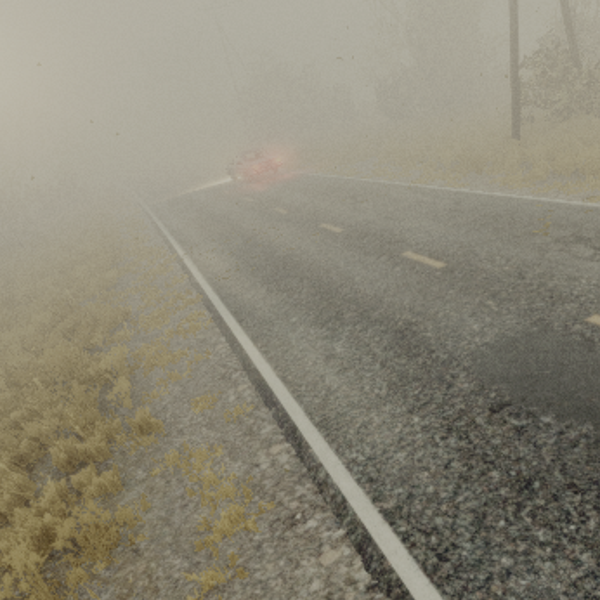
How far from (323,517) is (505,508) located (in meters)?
1.76

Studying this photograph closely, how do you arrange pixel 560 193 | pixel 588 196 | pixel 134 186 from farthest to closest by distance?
1. pixel 134 186
2. pixel 560 193
3. pixel 588 196

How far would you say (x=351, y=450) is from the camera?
5773 mm

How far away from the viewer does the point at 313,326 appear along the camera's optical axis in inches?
362

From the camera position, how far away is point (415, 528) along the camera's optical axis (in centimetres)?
444

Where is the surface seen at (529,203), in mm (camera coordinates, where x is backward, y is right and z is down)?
(-11898, 5069, -2075)

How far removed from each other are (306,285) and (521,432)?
22.2ft

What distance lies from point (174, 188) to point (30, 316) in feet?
84.4

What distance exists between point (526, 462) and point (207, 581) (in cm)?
305

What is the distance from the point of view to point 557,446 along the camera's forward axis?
4.64 metres

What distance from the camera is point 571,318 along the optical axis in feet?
21.6

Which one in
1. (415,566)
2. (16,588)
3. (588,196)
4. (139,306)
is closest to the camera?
(415,566)

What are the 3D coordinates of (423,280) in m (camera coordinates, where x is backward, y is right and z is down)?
(-9.39, 2.16, -0.31)

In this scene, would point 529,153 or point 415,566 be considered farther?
point 529,153

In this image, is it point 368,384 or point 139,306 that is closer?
point 368,384

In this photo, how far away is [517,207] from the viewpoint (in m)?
11.9

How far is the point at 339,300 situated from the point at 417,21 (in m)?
27.8

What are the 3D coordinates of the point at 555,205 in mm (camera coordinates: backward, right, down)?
(-11240, 5354, -1940)

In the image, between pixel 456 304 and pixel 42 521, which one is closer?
pixel 42 521

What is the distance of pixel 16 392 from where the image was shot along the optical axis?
10.8 metres

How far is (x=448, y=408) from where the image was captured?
18.9 feet

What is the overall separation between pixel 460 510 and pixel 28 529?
461 centimetres

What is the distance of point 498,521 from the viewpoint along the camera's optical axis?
163 inches
